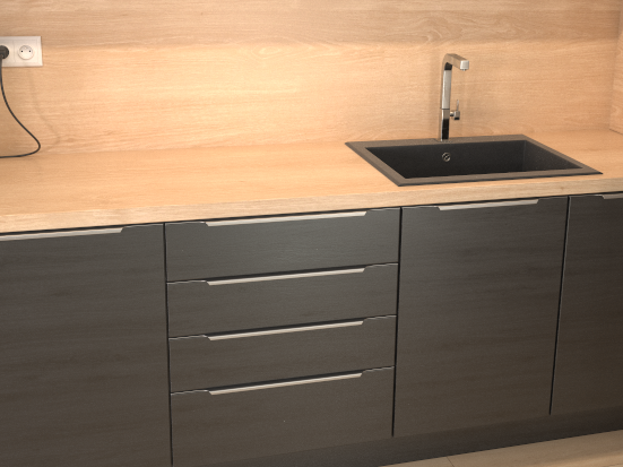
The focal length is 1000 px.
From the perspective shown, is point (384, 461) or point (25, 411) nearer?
point (25, 411)

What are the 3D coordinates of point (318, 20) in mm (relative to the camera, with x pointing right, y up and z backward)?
(21, 648, -3043)

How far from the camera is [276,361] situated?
2.70 metres

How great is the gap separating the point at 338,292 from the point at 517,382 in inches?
25.5

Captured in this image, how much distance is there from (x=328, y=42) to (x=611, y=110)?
105 centimetres

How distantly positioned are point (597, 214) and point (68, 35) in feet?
5.21

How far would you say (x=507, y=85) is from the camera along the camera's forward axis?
3.27 meters

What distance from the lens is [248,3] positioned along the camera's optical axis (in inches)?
117

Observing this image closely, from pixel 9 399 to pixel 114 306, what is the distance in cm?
34

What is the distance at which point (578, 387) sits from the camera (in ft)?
9.79

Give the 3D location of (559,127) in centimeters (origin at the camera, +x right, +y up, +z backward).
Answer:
(84, 36, -337)

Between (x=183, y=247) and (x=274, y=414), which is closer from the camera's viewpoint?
(x=183, y=247)

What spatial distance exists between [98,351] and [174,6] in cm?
103

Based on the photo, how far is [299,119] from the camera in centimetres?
312

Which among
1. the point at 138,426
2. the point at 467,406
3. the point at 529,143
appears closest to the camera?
the point at 138,426

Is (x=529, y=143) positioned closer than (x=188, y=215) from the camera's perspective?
No

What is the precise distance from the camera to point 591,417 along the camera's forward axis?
310 centimetres

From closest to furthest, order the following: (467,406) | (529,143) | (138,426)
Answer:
(138,426) < (467,406) < (529,143)

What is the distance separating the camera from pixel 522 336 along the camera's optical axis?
2.88 meters

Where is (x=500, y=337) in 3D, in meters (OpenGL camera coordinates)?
(0.54, -0.30, -2.86)

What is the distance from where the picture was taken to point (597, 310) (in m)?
2.92

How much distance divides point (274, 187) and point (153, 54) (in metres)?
0.61

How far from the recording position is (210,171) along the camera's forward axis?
9.20ft
